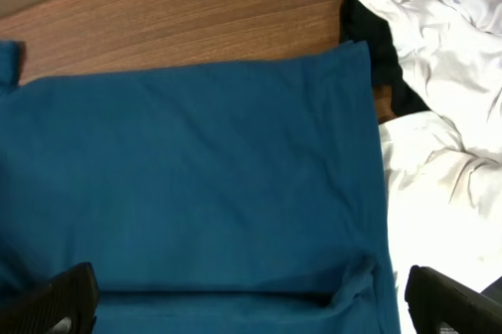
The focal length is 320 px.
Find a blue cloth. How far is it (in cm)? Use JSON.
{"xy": [187, 176], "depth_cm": 36.4}
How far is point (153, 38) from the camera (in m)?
0.393
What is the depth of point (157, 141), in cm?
37.2
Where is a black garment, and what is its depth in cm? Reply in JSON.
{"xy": [364, 27], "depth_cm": 32.5}
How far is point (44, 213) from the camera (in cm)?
39.0
